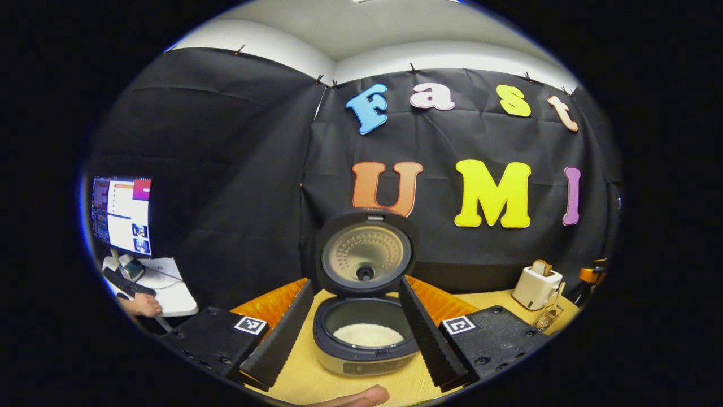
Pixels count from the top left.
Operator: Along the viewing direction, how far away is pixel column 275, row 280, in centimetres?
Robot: 75.7 centimetres
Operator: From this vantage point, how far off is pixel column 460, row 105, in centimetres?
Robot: 61.5 centimetres
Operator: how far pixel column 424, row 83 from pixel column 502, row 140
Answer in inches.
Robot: 21.1 inches
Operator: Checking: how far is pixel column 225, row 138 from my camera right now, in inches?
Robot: 22.8 inches
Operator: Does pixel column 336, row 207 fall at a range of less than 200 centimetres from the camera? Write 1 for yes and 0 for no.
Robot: 1
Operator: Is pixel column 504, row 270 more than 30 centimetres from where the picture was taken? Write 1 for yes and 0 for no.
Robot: 1
